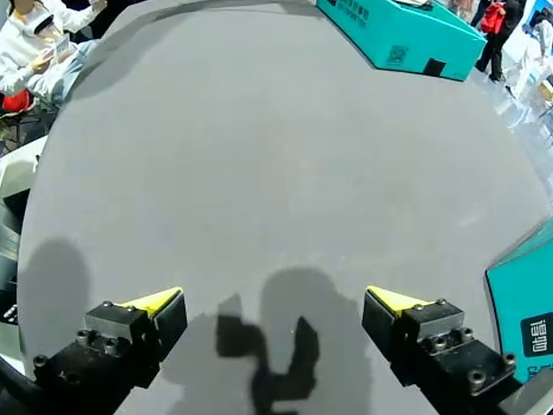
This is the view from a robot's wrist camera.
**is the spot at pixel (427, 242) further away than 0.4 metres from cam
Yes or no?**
no

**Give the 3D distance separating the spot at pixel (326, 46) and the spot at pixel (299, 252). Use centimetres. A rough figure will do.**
42 centimetres

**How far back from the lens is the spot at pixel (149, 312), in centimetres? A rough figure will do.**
8 centimetres.

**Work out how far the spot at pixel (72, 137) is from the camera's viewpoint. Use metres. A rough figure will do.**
About 0.29 metres.

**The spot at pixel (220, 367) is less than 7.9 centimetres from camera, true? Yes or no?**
no

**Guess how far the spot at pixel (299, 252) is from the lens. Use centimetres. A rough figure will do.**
Maybe 24 centimetres.

